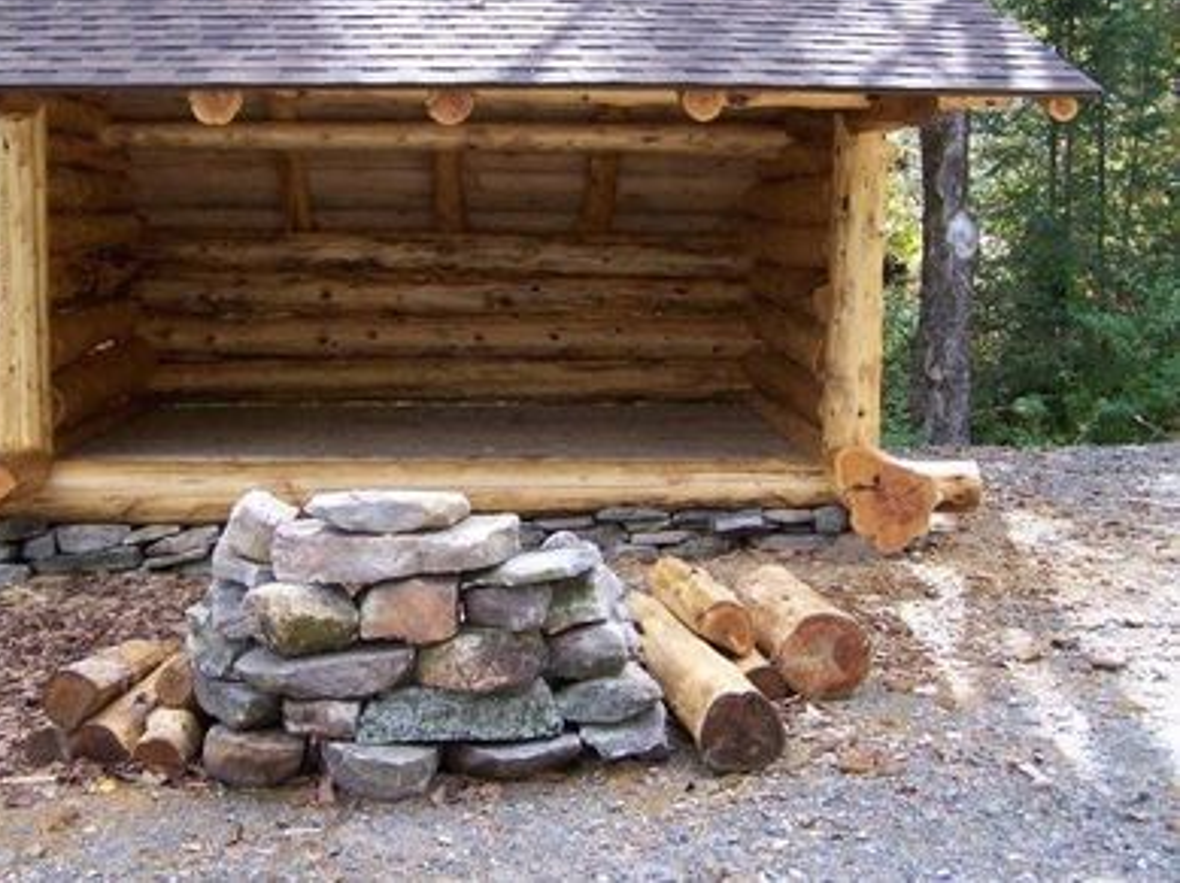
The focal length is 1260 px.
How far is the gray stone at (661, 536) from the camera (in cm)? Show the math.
Edges: (629, 540), (693, 535)
Real size ~ 33.0 cm
Apparent size = sqrt((693 - 629)**2 + (540 - 535)**2) = 64 px
Depth = focal length * real size / apparent size = 1260 * 33.0 / 64 = 649.7 cm
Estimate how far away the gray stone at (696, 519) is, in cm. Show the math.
Edges: (671, 519), (712, 521)
Real size ~ 21.3 cm
Apparent size = sqrt((712 - 671)**2 + (521 - 519)**2) = 41 px
Depth = focal length * real size / apparent size = 1260 * 21.3 / 41 = 654.6 cm
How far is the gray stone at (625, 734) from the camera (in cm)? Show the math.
Edges: (582, 743), (667, 716)
Real size ~ 29.0 cm
Apparent size = sqrt((667 - 582)**2 + (743 - 716)**2) = 89 px
Depth = focal length * real size / apparent size = 1260 * 29.0 / 89 = 410.6 cm
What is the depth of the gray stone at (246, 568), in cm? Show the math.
Edges: (211, 556), (273, 579)
Real size ~ 22.0 cm
Apparent size = sqrt((273 - 211)**2 + (579 - 556)**2) = 66 px
Depth = focal length * real size / apparent size = 1260 * 22.0 / 66 = 420.0 cm
